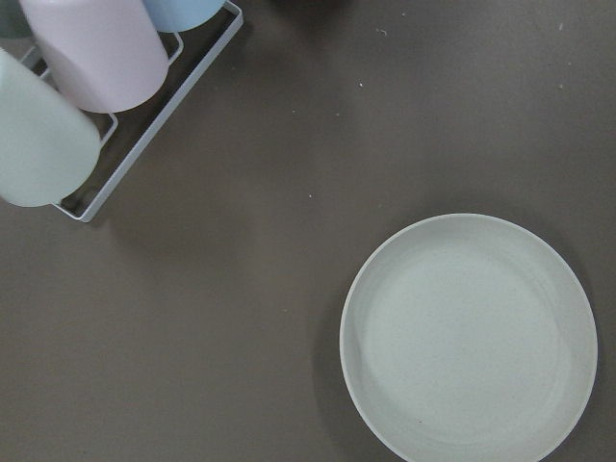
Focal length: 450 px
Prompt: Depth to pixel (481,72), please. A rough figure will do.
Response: 40cm.

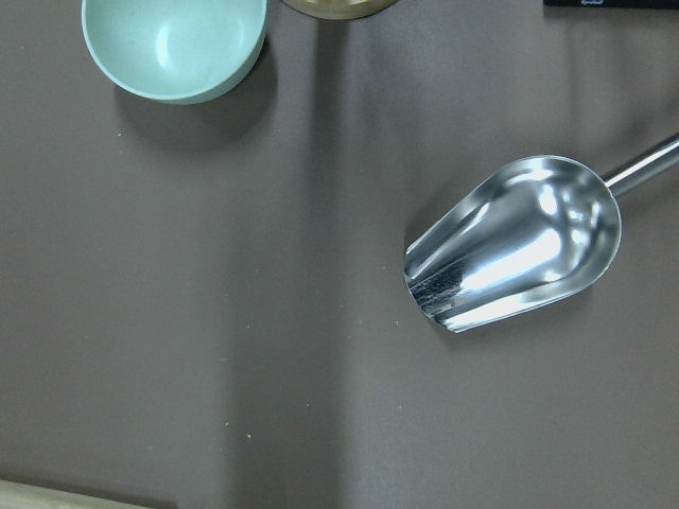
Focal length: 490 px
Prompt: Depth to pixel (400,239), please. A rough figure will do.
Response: 37cm.

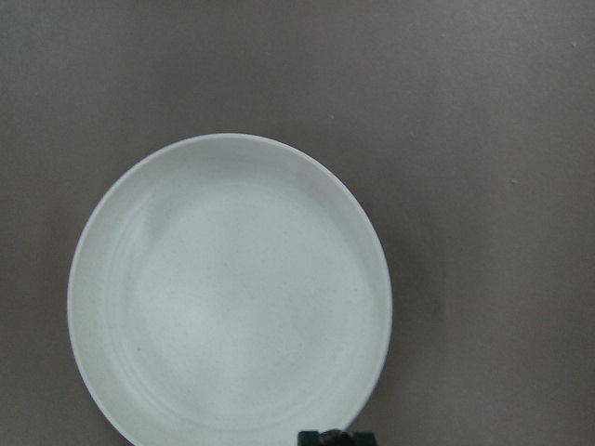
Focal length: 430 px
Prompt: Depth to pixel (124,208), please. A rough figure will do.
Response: 28cm.

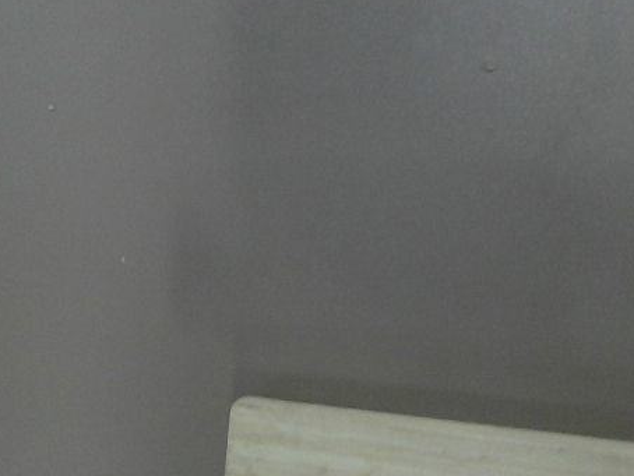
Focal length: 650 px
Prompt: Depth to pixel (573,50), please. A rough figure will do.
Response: 28cm.

